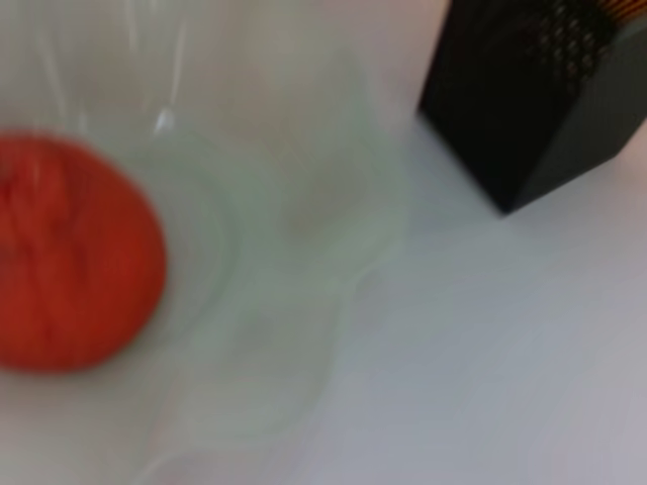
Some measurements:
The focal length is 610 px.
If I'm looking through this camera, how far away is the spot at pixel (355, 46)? 0.318 m.
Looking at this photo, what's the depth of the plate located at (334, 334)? 0.247 m.
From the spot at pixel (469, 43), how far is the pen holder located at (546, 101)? 0.043 m.
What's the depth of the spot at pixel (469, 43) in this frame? 0.246 m.
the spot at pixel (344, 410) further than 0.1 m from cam Yes.
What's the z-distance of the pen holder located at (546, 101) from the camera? 0.223 m.
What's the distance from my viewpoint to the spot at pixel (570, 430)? 0.234 m.
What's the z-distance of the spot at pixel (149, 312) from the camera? 0.233 m.
